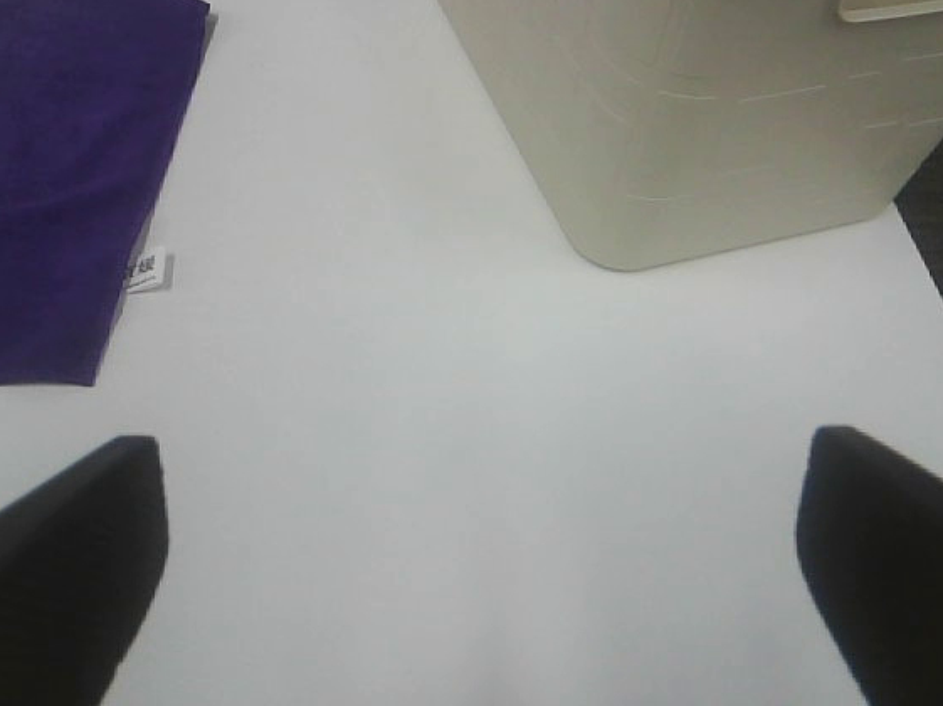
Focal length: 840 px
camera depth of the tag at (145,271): 43.5 cm
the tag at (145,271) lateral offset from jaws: Left 16.5 cm
